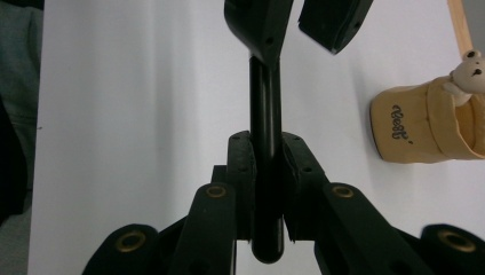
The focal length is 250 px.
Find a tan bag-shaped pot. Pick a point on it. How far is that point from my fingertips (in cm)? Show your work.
Where the fingertips would meet: at (261, 152), depth ~ 11.2 cm
Tan bag-shaped pot: at (428, 132), depth ~ 21.1 cm
Forward = object depth - fingertip depth = 21.1 - 11.2 = 9.9 cm
Right of the fingertips ~ 15.1 cm
Down from the fingertips ~ -1.1 cm
Distance = sqrt(forward**2 + right**2 + down**2) = sqrt(9.9**2 + 15.1**2 + (-1.1)**2) = 18.1 cm
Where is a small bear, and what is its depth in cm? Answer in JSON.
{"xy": [466, 86], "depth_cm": 18.8}
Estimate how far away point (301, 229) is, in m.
0.07
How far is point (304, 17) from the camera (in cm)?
9.9
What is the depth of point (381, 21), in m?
0.31
